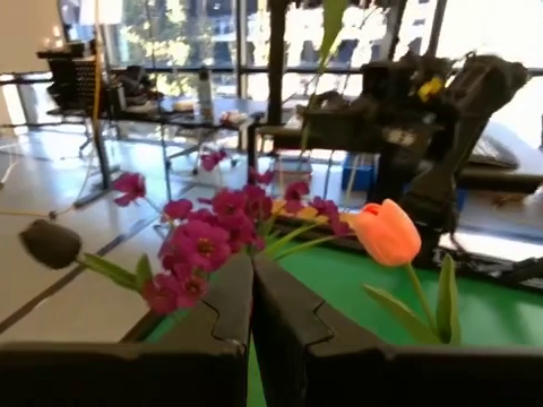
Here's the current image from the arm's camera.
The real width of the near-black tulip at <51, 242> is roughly 1.8 in.
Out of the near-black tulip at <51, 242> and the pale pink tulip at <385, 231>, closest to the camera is the pale pink tulip.
